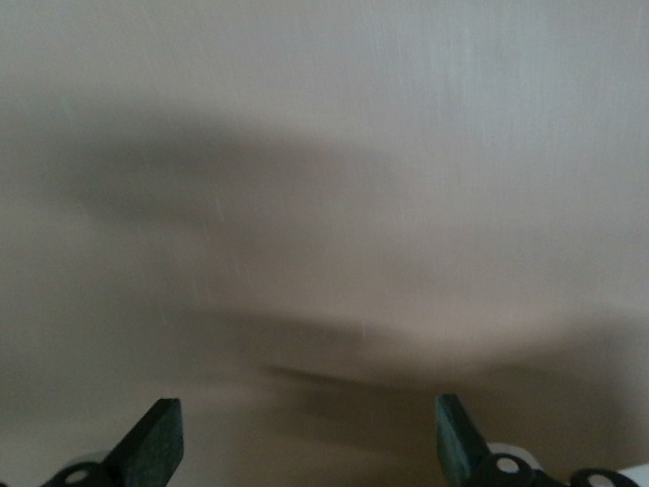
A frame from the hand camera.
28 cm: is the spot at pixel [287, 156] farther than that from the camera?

no

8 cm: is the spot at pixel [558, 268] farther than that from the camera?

yes

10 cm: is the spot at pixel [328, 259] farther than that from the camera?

yes

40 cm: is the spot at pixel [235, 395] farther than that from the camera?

no

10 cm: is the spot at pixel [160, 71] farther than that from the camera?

yes

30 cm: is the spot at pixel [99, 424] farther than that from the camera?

no

